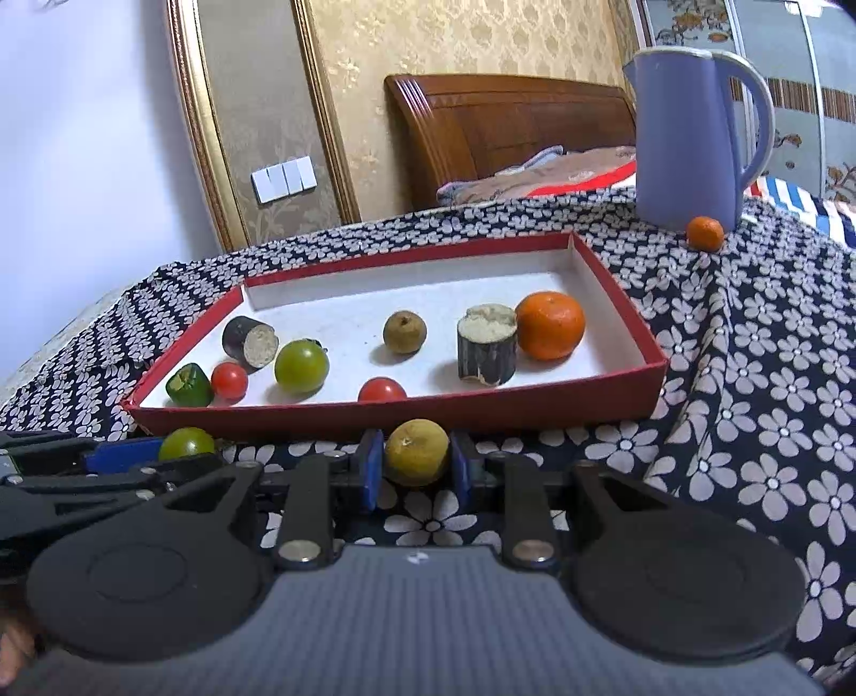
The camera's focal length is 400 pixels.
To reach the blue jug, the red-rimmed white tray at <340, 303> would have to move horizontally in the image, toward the right.
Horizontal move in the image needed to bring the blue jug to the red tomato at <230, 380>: left.
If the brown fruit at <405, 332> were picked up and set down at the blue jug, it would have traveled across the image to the right.
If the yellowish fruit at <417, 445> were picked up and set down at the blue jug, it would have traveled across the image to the right.
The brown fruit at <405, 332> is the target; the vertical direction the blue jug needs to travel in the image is down.
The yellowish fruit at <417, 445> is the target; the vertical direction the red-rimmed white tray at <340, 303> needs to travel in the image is down.
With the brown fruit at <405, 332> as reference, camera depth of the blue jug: farther.
